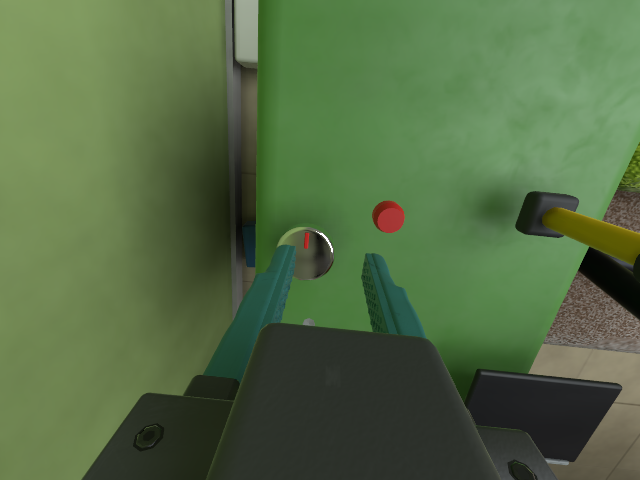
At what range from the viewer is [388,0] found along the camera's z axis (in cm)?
23.9

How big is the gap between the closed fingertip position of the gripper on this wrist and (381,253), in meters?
0.169

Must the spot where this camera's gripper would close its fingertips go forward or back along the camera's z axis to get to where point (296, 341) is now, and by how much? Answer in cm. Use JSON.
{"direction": "back", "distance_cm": 12.3}

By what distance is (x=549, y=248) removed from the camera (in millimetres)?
312

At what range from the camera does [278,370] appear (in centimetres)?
3.9

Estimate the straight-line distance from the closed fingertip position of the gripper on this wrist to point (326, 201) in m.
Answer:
0.147

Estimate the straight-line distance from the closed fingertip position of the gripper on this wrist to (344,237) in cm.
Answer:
15.2

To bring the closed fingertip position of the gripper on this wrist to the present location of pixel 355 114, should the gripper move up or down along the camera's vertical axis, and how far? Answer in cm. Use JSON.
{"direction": "up", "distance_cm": 13.6}

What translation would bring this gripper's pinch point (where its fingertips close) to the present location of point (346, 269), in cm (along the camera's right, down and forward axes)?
(2.6, 2.2, 16.4)

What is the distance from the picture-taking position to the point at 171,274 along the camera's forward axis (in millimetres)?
675

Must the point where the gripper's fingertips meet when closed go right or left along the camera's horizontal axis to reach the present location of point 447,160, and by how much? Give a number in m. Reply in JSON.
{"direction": "right", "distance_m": 0.124}

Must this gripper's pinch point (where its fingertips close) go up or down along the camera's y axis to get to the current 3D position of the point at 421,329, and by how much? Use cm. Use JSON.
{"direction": "down", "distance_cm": 2.0}

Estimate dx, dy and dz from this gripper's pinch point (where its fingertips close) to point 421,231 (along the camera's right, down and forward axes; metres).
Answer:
(0.108, -0.023, 0.143)

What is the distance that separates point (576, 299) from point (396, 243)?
1.792 feet

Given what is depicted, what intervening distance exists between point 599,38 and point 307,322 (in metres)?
0.364

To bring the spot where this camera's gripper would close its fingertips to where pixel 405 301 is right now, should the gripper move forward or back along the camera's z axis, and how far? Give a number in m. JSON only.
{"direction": "back", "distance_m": 0.050}

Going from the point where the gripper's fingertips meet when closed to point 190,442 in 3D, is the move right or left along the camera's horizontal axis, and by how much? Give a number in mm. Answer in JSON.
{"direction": "left", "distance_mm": 29}

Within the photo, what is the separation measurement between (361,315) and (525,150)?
25.2 cm

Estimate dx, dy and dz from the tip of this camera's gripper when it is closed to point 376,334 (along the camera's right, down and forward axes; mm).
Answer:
(4, 3, -119)

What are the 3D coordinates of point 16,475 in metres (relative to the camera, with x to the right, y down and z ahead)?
(-0.385, 0.298, 0.352)
